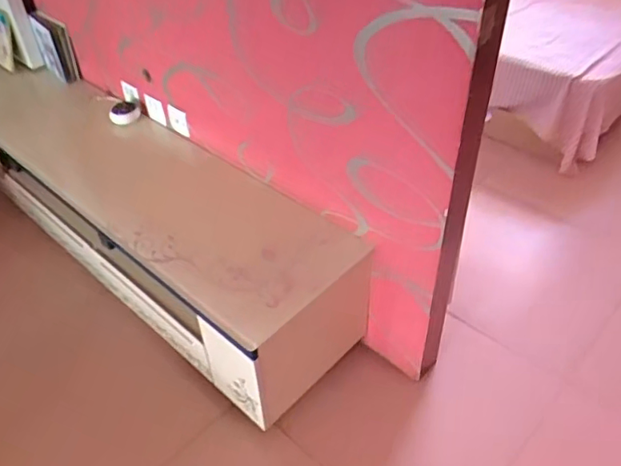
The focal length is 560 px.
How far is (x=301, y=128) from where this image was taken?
4.899ft

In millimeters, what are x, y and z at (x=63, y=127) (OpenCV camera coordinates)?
(-854, -364, 1920)

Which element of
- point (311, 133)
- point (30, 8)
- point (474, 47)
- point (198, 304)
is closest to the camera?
point (474, 47)

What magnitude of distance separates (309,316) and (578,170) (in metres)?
1.290

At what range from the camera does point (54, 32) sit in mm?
1753

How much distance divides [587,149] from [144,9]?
1.578 metres

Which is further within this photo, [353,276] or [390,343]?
[390,343]

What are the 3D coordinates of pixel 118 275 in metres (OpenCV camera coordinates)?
(-0.538, 0.120, 1.557)

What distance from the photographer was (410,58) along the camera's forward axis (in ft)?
3.466

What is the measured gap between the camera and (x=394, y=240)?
1229 millimetres

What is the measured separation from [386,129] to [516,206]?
3.023 feet

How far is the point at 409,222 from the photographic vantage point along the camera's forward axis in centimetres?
114.1

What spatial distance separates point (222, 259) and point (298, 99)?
0.437 meters

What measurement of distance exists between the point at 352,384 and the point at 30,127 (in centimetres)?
140.4

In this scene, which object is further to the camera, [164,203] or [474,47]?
[164,203]

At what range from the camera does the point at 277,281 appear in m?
1.338

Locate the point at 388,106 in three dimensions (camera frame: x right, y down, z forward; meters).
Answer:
(0.172, -0.280, 1.252)

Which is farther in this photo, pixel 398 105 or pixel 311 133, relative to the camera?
pixel 311 133

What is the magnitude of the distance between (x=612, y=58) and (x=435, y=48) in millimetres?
1130

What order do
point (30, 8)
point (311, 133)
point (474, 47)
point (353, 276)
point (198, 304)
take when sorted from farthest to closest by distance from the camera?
1. point (30, 8)
2. point (311, 133)
3. point (353, 276)
4. point (198, 304)
5. point (474, 47)

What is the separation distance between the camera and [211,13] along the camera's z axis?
47.37 inches

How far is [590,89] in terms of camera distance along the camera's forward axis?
72.90 inches

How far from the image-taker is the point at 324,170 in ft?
5.375
